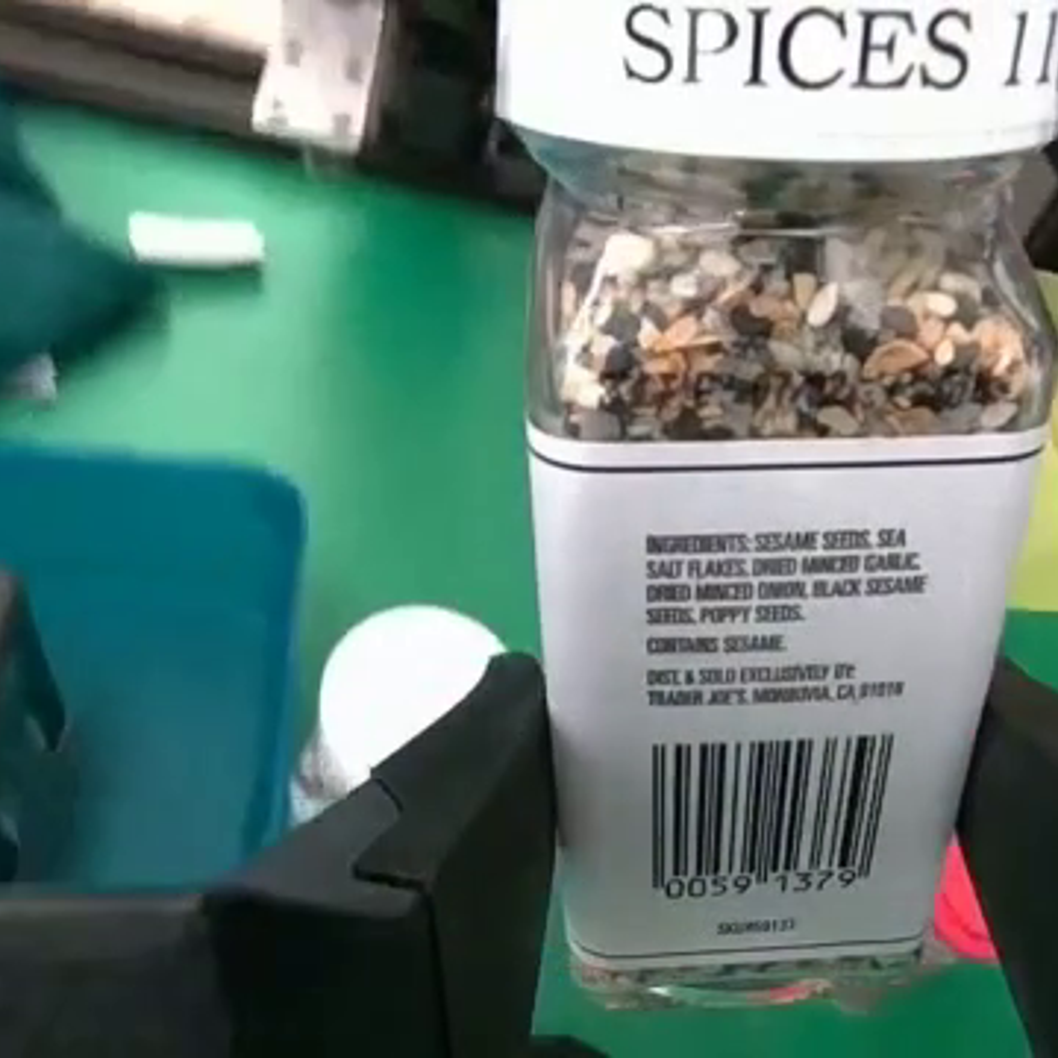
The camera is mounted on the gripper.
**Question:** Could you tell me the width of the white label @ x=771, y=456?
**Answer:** 3.9 cm, roughly.

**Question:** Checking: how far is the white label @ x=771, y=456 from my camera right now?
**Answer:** 7.2 cm from the camera.

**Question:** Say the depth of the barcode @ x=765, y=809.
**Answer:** It's about 9.0 cm away.

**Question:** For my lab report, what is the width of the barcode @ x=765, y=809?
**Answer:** Close to 2.2 cm.

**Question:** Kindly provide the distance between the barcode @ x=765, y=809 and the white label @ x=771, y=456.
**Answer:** My estimate is 3.7 cm.

